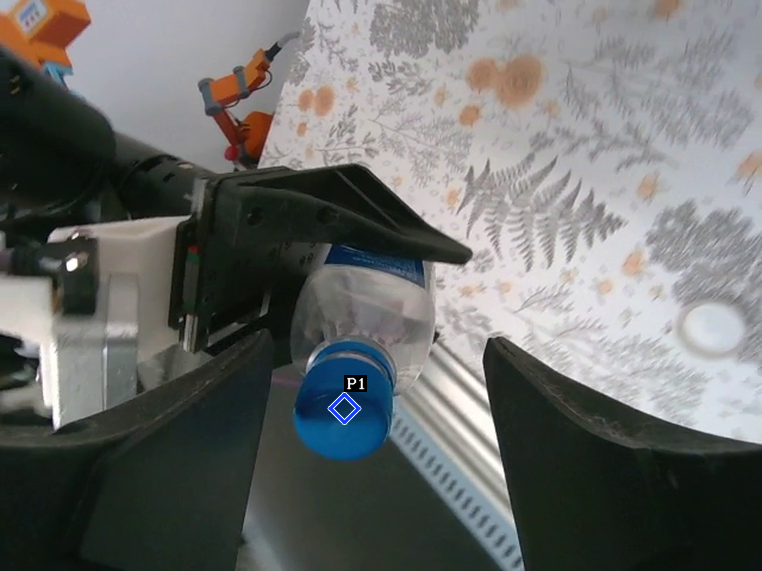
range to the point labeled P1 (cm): 14
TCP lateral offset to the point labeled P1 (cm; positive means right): -1
